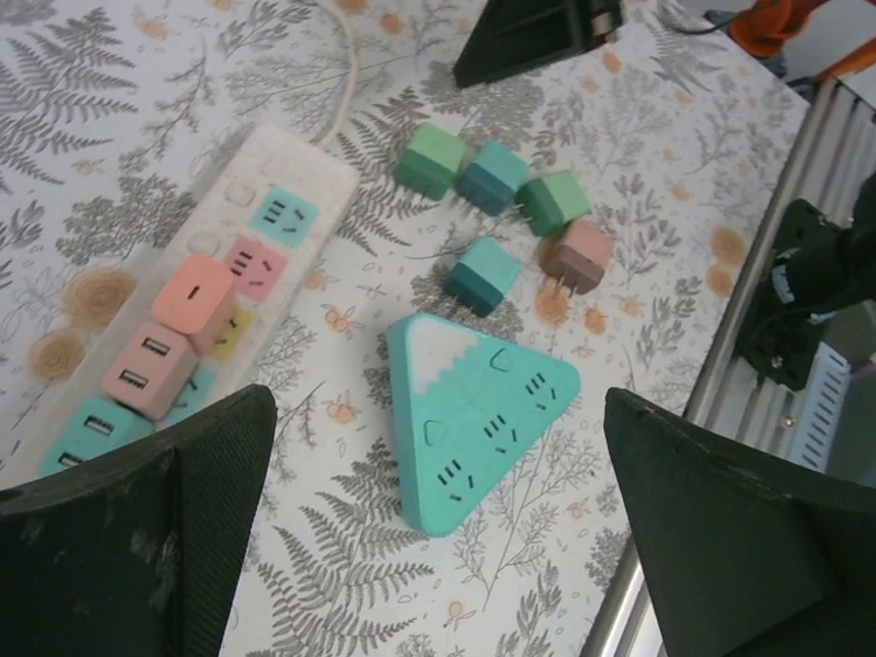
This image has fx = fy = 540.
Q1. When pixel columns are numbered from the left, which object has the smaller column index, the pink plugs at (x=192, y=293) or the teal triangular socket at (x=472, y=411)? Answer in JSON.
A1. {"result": "the pink plugs"}

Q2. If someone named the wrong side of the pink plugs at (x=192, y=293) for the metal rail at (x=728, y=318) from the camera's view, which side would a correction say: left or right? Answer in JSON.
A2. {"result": "right"}

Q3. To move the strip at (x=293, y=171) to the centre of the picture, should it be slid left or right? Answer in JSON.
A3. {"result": "right"}

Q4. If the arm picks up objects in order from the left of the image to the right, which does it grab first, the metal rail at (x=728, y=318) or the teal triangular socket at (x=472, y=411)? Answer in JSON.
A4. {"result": "the teal triangular socket"}

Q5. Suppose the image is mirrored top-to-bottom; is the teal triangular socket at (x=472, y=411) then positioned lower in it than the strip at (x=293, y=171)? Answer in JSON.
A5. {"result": "no"}

